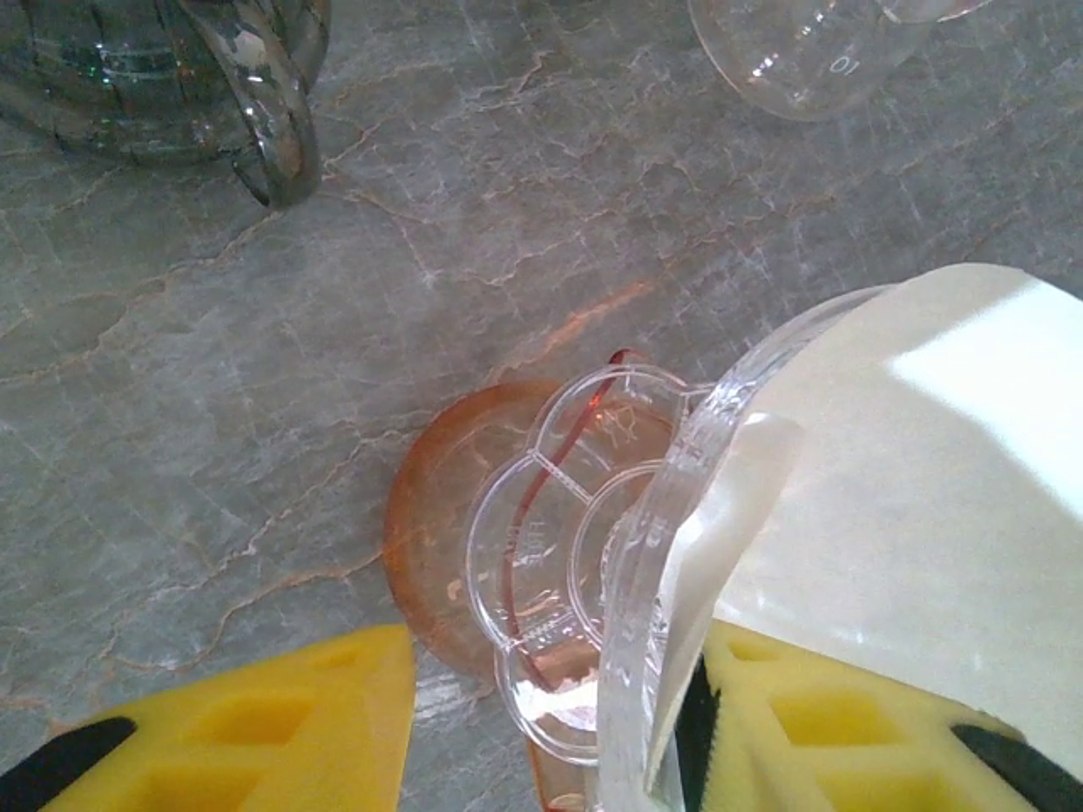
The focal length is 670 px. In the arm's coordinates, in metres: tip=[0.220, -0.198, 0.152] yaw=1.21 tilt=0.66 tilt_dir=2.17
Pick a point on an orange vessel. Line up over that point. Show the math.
Orange vessel: pixel (432, 542)
Going straight down, the gripper lands at: (376, 541)
Gap right in the picture ≈ 0.019 m
Gap up in the picture ≈ -0.002 m
Picture right, in the arm's axes = (cos(yaw), sin(yaw)) = (cos(1.21), sin(1.21)) = (0.353, 0.936)
Picture up, in the arm's axes = (-sin(yaw), cos(yaw)) = (-0.936, 0.353)
Move = gap right × picture right + gap up × picture up = 0.019 × (0.353, 0.936) + (-0.002) × (-0.936, 0.353) = (0.009, 0.017) m
Goal = tip + move = (0.220, -0.198) + (0.009, 0.017) = (0.229, -0.181) m
Length of the move = √(0.009² + 0.017²) = 0.019 m
Lined up before the move (within 0.02 m)? 0.019 < 0.02, so yes
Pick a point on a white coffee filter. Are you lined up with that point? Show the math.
White coffee filter: pixel (914, 508)
Going straight down, the gripper lands at: (376, 541)
Gap right in the picture ≈ 0.071 m
Gap up in the picture ≈ 0.017 m
Picture right, in the arm's axes = (cos(yaw), sin(yaw)) = (cos(1.21), sin(1.21)) = (0.353, 0.936)
Picture up, in the arm's axes = (-sin(yaw), cos(yaw)) = (-0.936, 0.353)
Move = gap right × picture right + gap up × picture up = 0.071 × (0.353, 0.936) + 0.017 × (-0.936, 0.353) = (0.009, 0.072) m
Goal = tip + move = (0.220, -0.198) + (0.009, 0.072) = (0.229, -0.126) m
Length of the move = √(0.009² + 0.072²) = 0.073 m
Lined up (within 0.02 m)? 0.073 ≥ 0.02, so no
